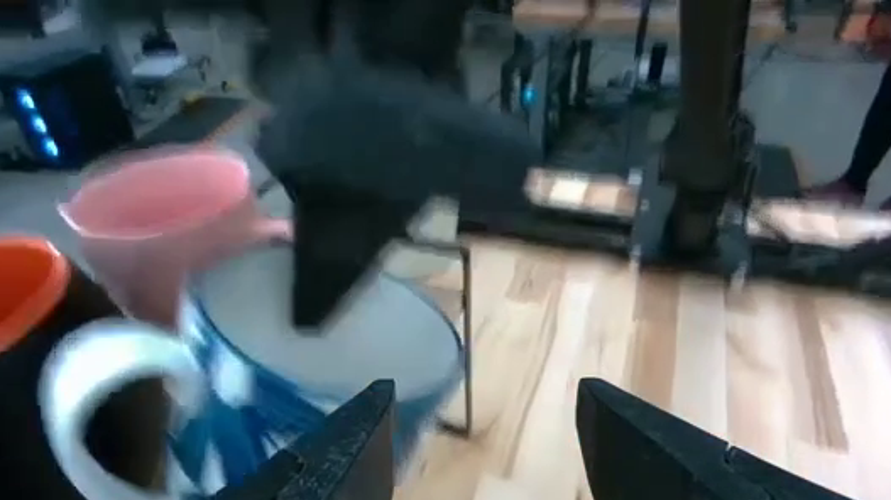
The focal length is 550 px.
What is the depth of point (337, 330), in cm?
21.0
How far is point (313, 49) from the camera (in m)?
0.163
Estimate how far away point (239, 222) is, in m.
0.263
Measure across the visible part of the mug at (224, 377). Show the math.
Physical span ≈ 12.7 cm
Endpoints: (42, 415), (456, 329)
Span in the image = √((456 - 42)² + (415 - 329)²) = 423 px
